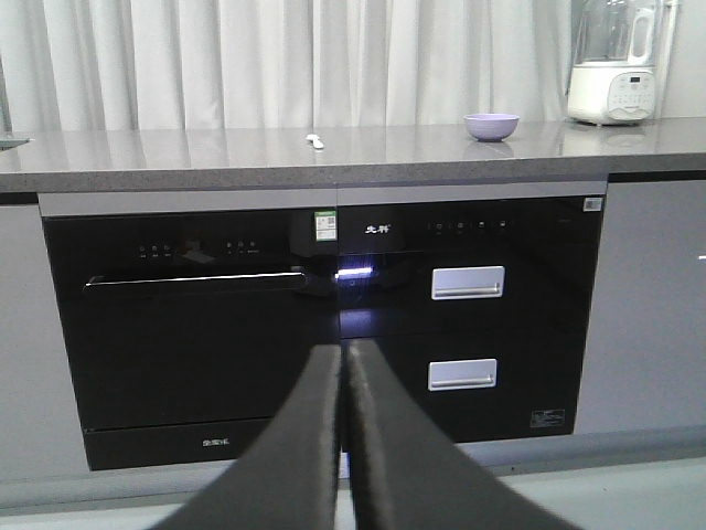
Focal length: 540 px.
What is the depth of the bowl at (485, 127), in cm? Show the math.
Real size ≈ 11.6 cm
Edge pixels: (466, 127), (515, 127)
Apparent size = 515 − 466 = 49 px
Depth = focal length × real size ÷ apparent size = 540 × 11.6 ÷ 49 = 127.8 cm
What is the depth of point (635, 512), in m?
1.285
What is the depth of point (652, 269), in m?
1.255
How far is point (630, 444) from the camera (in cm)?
142.4
